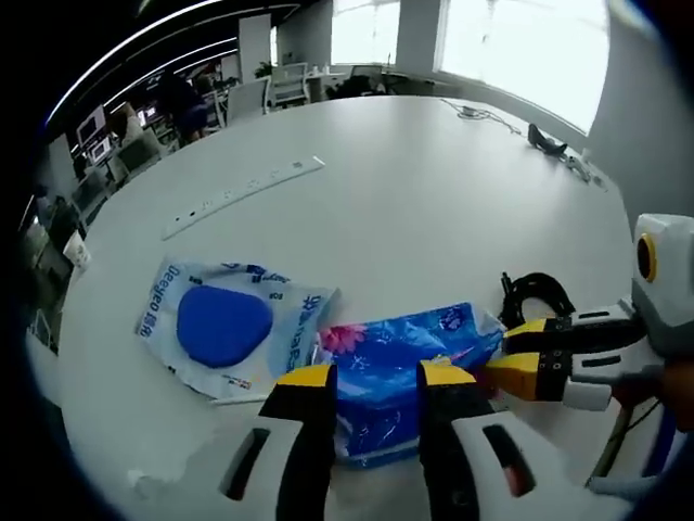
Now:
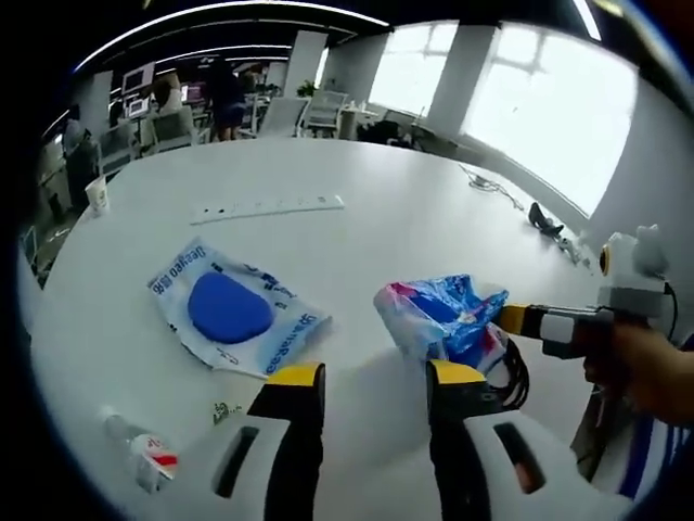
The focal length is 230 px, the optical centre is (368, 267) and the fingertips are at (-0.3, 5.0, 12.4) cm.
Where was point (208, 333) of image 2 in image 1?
[208, 361]
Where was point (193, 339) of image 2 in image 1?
[194, 374]
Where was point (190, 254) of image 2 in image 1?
[164, 278]
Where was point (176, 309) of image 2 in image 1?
[168, 347]
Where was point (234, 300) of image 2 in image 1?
[224, 310]
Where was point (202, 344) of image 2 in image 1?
[205, 376]
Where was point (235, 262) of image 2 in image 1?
[212, 265]
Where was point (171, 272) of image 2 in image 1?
[152, 307]
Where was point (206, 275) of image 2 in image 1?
[187, 293]
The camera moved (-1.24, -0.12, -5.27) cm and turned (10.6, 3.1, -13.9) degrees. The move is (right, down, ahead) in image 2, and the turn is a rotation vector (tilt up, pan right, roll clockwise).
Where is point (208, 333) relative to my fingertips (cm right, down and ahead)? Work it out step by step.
Same point in image 1: (208, 361)
Lens distortion: too large to triangulate
Depth by eye: about 17.8 cm
Right of the camera: about -15.7 cm
Down from the camera: about 6.5 cm
From the fingertips = (right, down, depth) - fingertips = (-15.7, 6.5, 17.8) - (-0.3, 5.0, 12.4) = (-15.4, 1.5, 5.4) cm
Between the fingers? no
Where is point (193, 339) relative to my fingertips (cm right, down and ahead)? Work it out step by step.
Same point in image 1: (194, 374)
Lens distortion: too large to triangulate
Depth by eye: about 16.8 cm
Right of the camera: about -17.2 cm
Down from the camera: about 7.1 cm
From the fingertips = (right, down, depth) - fingertips = (-17.2, 7.1, 16.8) - (-0.3, 5.0, 12.4) = (-16.9, 2.1, 4.4) cm
Between the fingers? no
